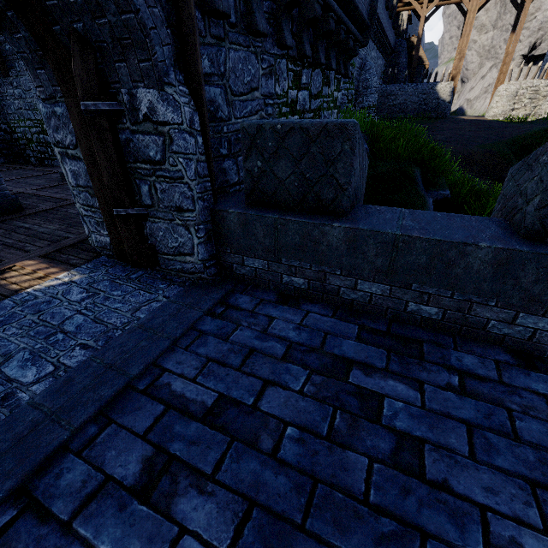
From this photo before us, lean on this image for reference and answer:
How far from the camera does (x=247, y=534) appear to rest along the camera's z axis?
1.56 meters

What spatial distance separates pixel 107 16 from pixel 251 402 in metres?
3.68

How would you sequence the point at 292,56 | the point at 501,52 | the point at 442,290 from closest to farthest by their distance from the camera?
the point at 442,290, the point at 292,56, the point at 501,52

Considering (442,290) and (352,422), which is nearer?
(352,422)

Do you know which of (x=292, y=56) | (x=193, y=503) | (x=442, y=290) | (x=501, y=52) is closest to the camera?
(x=193, y=503)

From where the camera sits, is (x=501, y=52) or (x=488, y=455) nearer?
(x=488, y=455)

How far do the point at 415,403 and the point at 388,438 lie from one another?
1.42 ft

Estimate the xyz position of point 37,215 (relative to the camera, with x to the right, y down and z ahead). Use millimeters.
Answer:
(-5971, -1479, 6910)

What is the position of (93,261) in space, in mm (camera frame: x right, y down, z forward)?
(-2978, -205, 4527)

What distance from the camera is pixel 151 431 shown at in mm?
2092

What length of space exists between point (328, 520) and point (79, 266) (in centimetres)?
467

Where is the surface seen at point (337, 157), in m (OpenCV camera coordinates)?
(0.68, -1.23, 2.91)

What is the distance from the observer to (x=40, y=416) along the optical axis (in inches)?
85.2

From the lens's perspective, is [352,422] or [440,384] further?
[440,384]

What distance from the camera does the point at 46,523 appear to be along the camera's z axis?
1.64 m

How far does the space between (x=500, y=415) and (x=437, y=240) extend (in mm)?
1526

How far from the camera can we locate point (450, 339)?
9.46ft

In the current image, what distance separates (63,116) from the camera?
3508 millimetres

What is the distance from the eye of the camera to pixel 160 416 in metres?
2.22

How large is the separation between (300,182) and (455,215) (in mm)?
1838

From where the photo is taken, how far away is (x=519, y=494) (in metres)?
1.72

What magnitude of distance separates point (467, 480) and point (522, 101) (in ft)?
119

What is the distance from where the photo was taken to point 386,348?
9.27 ft
